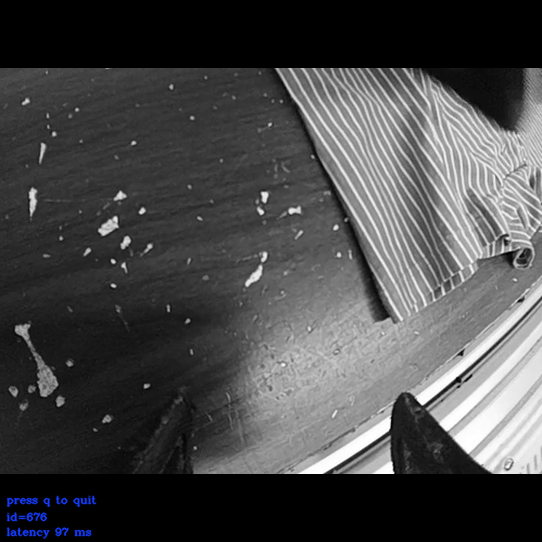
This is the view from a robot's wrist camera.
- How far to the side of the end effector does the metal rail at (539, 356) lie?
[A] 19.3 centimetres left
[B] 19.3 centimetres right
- [B]
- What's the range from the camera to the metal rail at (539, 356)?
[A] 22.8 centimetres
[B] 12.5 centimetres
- [A]
